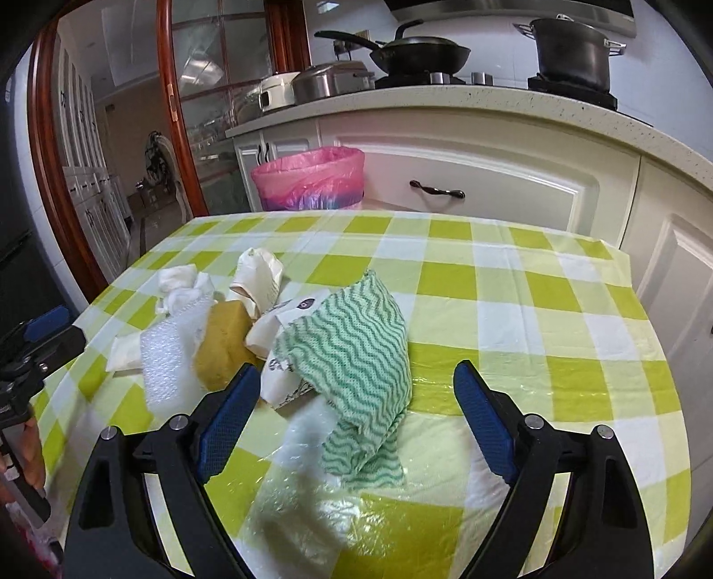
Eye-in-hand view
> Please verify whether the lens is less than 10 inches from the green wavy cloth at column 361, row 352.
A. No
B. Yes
B. Yes
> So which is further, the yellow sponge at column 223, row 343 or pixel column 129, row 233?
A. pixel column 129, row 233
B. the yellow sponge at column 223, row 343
A. pixel column 129, row 233
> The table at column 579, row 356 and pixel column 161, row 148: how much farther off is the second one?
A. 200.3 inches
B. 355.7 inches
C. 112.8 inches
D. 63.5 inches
D. 63.5 inches
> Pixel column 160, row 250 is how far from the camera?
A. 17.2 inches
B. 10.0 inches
A. 17.2 inches
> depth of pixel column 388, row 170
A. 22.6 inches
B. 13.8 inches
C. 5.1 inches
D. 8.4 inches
A. 22.6 inches
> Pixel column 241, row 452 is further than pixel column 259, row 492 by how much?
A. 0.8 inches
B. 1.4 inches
A. 0.8 inches
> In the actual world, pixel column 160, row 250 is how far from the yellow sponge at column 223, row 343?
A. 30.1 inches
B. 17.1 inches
B. 17.1 inches
